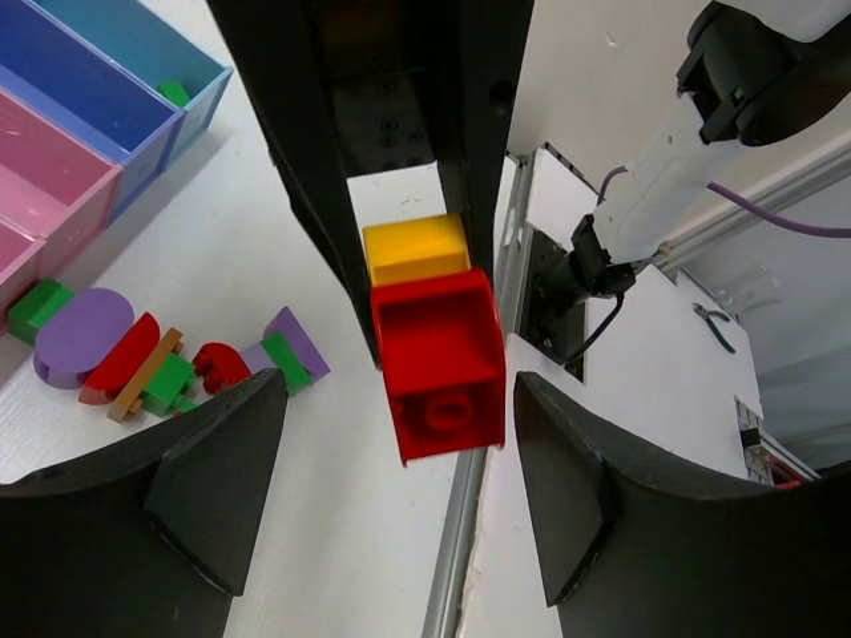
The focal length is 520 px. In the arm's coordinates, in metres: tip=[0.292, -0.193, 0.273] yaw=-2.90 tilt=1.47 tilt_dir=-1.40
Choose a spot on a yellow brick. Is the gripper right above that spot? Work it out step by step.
Yellow brick: pixel (420, 249)
Spot straight below the gripper: (396, 382)
Gap right in the picture ≈ 0.000 m
Gap up in the picture ≈ 0.040 m
Picture right, in the arm's axes = (cos(yaw), sin(yaw)) = (cos(-2.90), sin(-2.90)) = (-0.971, -0.239)
Picture up, in the arm's axes = (-sin(yaw), cos(yaw)) = (0.239, -0.971)
Move = gap right × picture right + gap up × picture up = 0.000 × (-0.971, -0.239) + 0.040 × (0.239, -0.971) = (0.010, -0.039) m
Target = tip + move = (0.292, -0.193) + (0.010, -0.039) = (0.302, -0.232) m
Length of the move = √(0.010² + (-0.039)²) = 0.040 m
Lined up (within 0.02 m)? 0.040 ≥ 0.02, so no
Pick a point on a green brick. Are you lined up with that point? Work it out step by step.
Green brick: pixel (48, 298)
Spot straight below the gripper: (396, 382)
Gap right in the picture ≈ -0.113 m
Gap up in the picture ≈ 0.117 m
Picture right, in the arm's axes = (cos(yaw), sin(yaw)) = (cos(-2.90), sin(-2.90)) = (-0.971, -0.239)
Picture up, in the arm's axes = (-sin(yaw), cos(yaw)) = (0.239, -0.971)
Move = gap right × picture right + gap up × picture up = -0.113 × (-0.971, -0.239) + 0.117 × (0.239, -0.971) = (0.138, -0.087) m
Target = tip + move = (0.292, -0.193) + (0.138, -0.087) = (0.430, -0.280) m
Length of the move = √(0.138² + (-0.087)²) = 0.163 m
Lined up (within 0.02 m)? 0.163 ≥ 0.02, so no
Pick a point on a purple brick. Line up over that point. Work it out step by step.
Purple brick: pixel (285, 324)
Spot straight below the gripper: (396, 382)
Gap right in the picture ≈ 0.039 m, after correcting for the viewing angle (in raw pixels, the point is left of the landing spot)
Gap up in the picture ≈ 0.152 m
Picture right, in the arm's axes = (cos(yaw), sin(yaw)) = (cos(-2.90), sin(-2.90)) = (-0.971, -0.239)
Picture up, in the arm's axes = (-sin(yaw), cos(yaw)) = (0.239, -0.971)
Move = gap right × picture right + gap up × picture up = 0.039 × (-0.971, -0.239) + 0.152 × (0.239, -0.971) = (-0.002, -0.157) m
Target = tip + move = (0.292, -0.193) + (-0.002, -0.157) = (0.290, -0.350) m
Length of the move = √((-0.002)² + (-0.157)²) = 0.157 m
Already lined up (within 0.02 m)? 0.157 ≥ 0.02, so no
